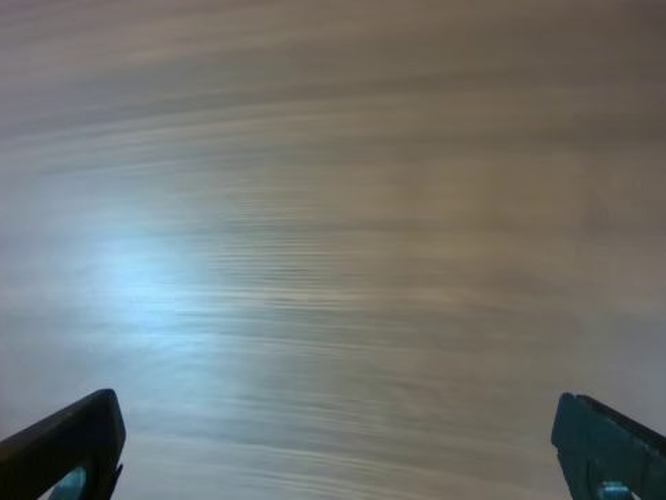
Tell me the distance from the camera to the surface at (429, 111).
0.298 m
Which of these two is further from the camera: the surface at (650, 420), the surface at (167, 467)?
the surface at (167, 467)
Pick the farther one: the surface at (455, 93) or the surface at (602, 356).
the surface at (455, 93)
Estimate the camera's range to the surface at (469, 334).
0.255 m
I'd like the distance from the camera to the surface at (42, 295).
0.338 m
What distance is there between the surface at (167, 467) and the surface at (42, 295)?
0.162 m
